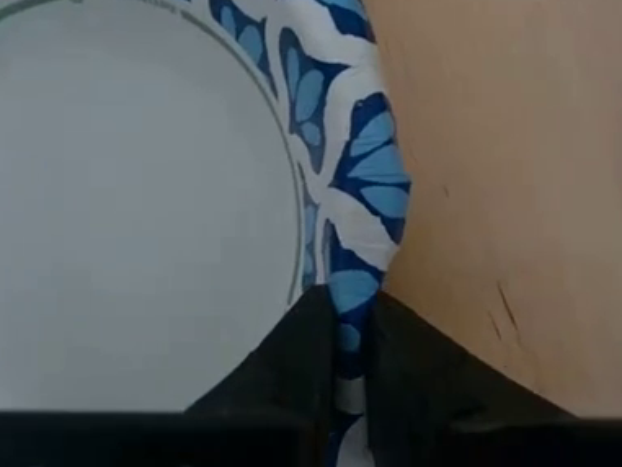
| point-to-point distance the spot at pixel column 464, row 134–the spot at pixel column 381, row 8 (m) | 0.042 |
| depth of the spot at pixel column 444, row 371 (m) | 0.070 |
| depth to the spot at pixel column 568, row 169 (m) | 0.136 |
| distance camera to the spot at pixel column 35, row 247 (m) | 0.145 |
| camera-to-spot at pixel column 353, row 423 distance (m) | 0.097 |
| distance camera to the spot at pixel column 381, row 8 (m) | 0.146 |
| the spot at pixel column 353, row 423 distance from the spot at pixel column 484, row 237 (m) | 0.065 |
